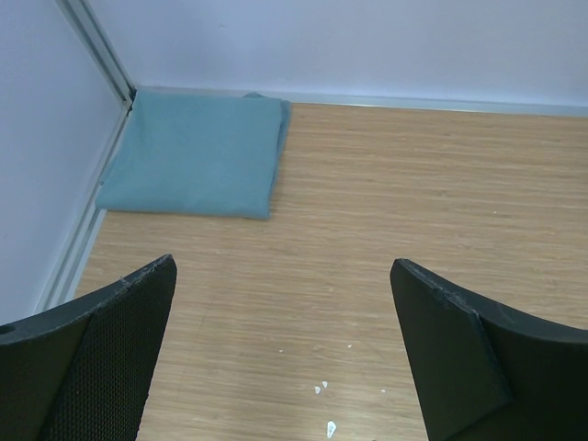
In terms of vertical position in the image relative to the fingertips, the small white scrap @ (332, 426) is further down.
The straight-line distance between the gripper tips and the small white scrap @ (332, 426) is 31.5 centimeters.
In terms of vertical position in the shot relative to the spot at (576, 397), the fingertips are further up.
